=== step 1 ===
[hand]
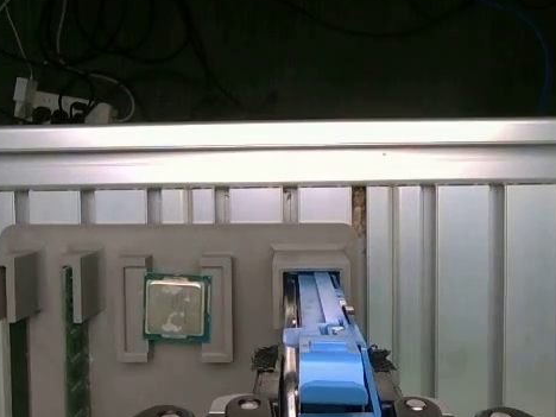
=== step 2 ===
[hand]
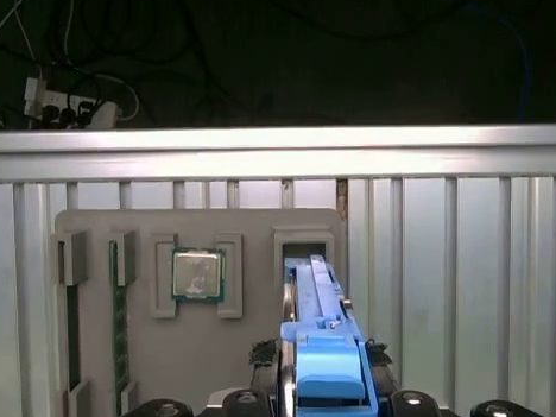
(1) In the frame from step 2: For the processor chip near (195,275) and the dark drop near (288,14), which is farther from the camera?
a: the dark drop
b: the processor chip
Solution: a
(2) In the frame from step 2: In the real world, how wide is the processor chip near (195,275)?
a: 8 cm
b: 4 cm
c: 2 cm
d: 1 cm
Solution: b
